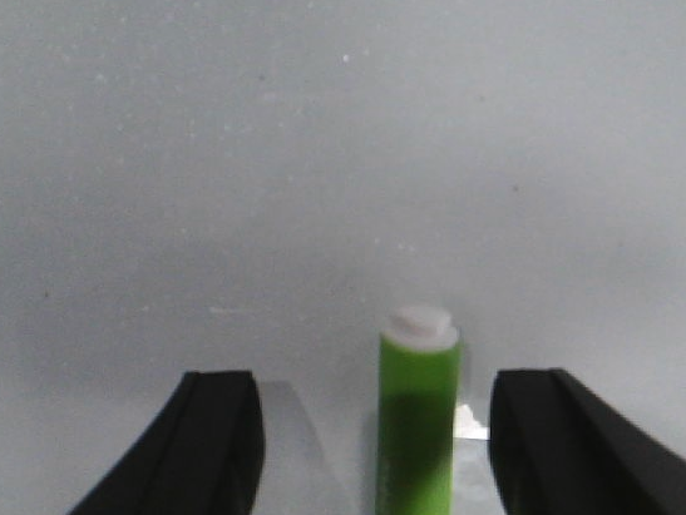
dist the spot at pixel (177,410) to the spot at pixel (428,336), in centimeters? About 4.9 centimeters apart.
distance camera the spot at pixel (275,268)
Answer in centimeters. The spot at pixel (275,268) sits about 12.7 centimeters away.
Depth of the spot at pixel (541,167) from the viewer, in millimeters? Roughly 122 millimeters.
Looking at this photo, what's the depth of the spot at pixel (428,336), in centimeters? Its depth is about 12.2 centimeters.
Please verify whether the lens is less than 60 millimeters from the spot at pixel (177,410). no
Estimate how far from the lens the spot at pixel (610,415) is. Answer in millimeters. The camera is 92 millimeters from the spot at pixel (610,415).
